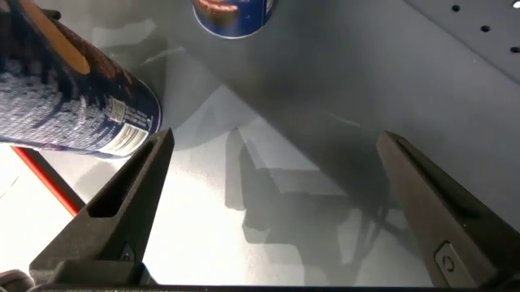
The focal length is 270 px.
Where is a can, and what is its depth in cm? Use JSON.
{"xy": [231, 19], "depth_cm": 20.3}
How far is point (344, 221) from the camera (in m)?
0.197
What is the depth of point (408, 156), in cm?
9.9
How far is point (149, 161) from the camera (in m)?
0.096
